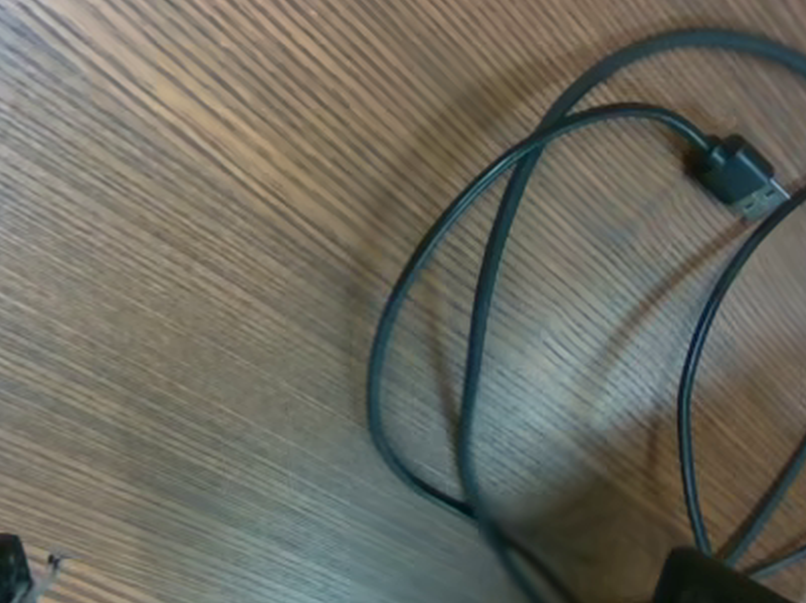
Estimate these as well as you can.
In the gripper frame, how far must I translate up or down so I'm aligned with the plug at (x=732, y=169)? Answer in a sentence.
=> The TCP, moving up or down in the tool frame to center on the plug at (x=732, y=169), needs to go 1.5 inches up.
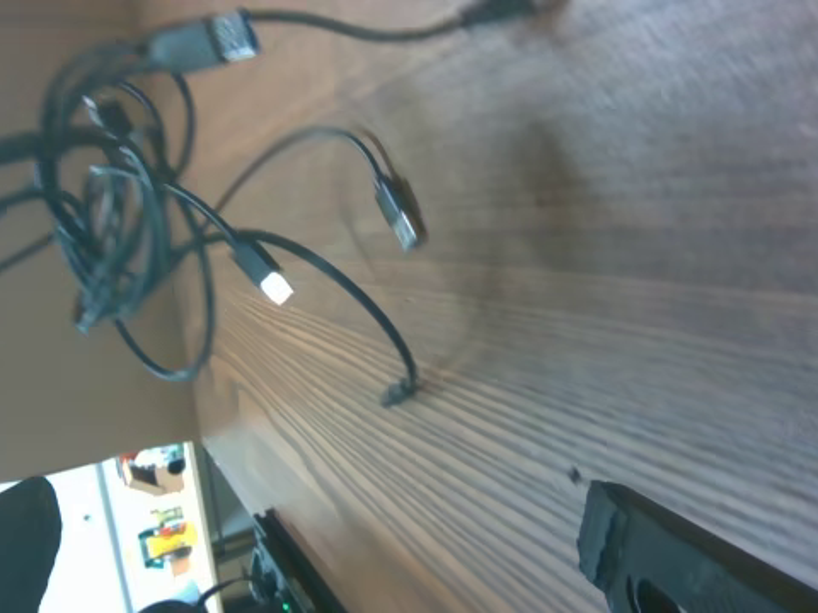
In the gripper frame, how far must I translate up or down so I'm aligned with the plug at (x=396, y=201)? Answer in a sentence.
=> The TCP, moving up or down in the tool frame to center on the plug at (x=396, y=201), needs to go 0.4 inches up.
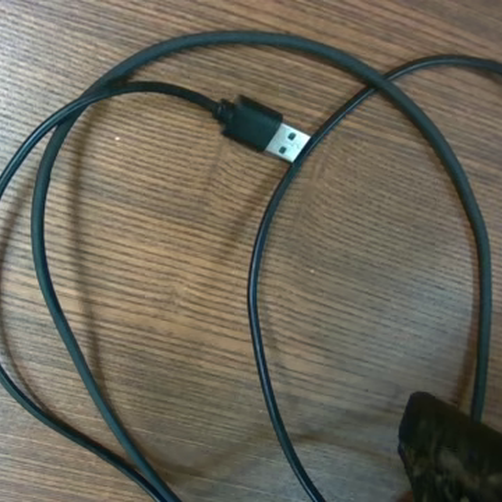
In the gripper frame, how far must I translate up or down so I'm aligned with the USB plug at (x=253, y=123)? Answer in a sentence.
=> The TCP, moving up or down in the tool frame to center on the USB plug at (x=253, y=123), needs to go 1.7 inches up.
